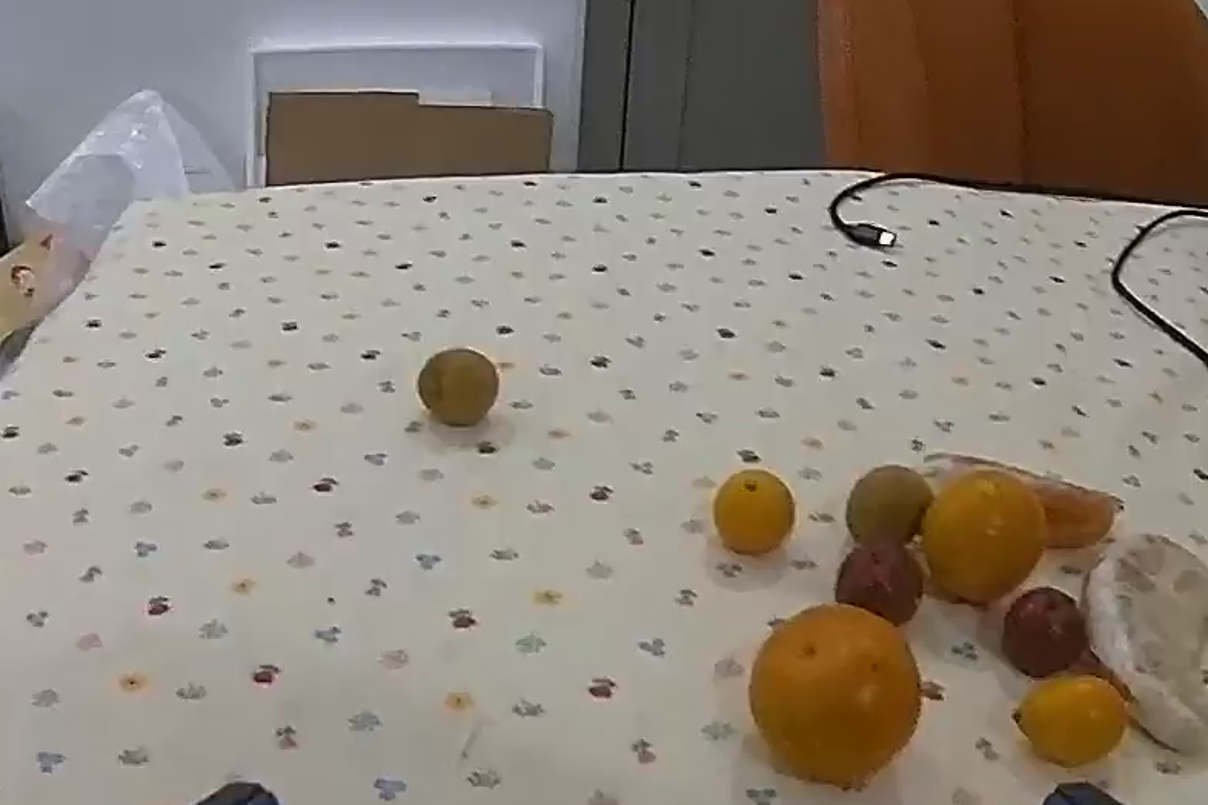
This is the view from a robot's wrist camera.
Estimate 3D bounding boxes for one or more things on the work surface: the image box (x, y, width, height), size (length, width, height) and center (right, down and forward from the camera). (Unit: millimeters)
orange fruit: [748, 604, 174, 184], [40, 28, 35], [53, 72, 260] mm
small yellow fruit: [1014, 676, 114, 92], [29, 14, 19], [118, 82, 265] mm

